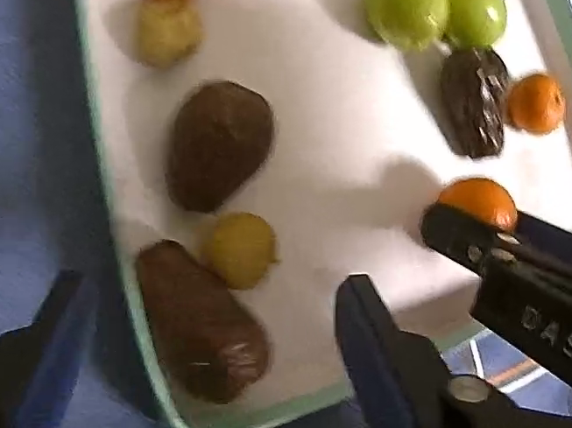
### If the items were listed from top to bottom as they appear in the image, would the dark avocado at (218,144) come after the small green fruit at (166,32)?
yes

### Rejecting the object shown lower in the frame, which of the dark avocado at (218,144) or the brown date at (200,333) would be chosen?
the dark avocado

